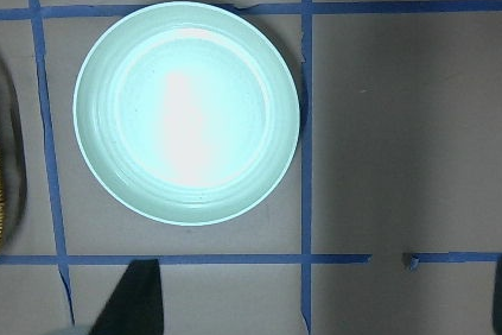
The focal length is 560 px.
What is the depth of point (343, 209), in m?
0.521
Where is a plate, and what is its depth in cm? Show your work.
Pixel: (186, 103)
Edges: (74, 113), (298, 113)
Apparent size = 298 - 74 = 224 px
Physical size ~ 19.4 cm
Distance from the camera = focal length * physical size / apparent size = 560 * 19.4 / 224 = 48.5 cm
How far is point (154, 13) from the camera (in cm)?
46.3
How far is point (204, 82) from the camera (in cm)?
48.8
